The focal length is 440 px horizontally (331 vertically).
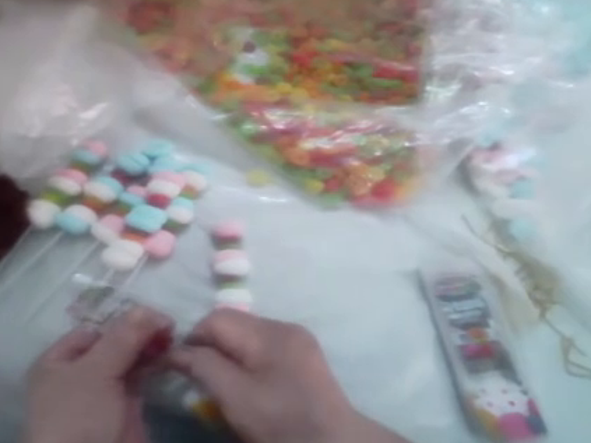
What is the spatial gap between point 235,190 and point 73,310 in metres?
0.194

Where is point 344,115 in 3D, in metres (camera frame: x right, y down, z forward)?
(0.052, -0.139, 0.439)

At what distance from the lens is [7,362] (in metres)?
0.294

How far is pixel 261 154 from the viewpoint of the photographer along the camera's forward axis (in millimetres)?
404

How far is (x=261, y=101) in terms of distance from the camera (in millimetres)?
413

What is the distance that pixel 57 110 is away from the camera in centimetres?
29.4

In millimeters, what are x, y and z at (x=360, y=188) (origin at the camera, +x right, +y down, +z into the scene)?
(58, -41, 419)

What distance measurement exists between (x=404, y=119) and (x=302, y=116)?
0.310ft

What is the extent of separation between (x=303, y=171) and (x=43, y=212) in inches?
8.66

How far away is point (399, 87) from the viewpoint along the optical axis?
18.49 inches

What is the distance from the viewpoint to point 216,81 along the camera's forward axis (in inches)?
16.10

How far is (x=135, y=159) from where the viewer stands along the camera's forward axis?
367 mm

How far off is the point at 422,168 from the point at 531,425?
258mm

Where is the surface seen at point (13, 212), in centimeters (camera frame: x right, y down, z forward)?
(-21.8, -0.6, 33.1)

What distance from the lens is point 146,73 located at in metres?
0.367

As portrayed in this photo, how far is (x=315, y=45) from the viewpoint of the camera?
457 millimetres

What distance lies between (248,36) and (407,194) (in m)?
0.283
